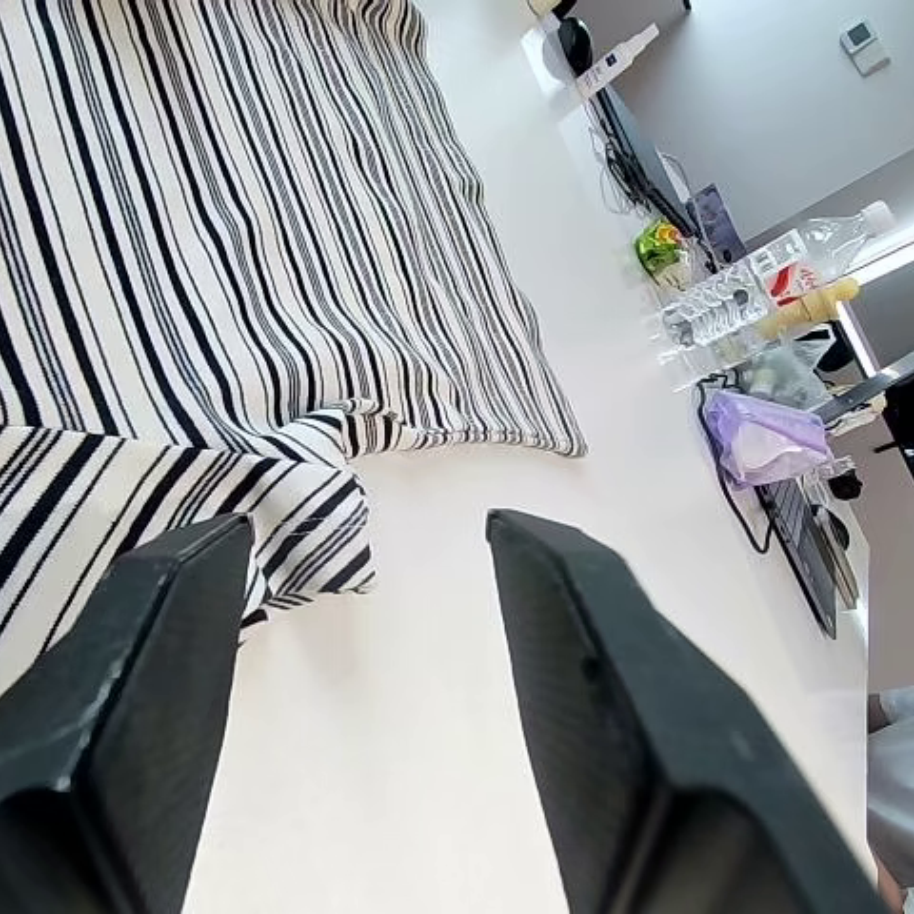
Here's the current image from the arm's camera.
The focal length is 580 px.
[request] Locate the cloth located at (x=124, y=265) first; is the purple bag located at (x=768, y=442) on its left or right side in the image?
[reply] Right.
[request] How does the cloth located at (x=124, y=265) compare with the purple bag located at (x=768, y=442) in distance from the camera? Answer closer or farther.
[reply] Closer.
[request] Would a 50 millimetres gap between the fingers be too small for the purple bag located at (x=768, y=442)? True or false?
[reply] True.
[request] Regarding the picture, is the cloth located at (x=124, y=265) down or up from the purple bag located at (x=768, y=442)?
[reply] Up.
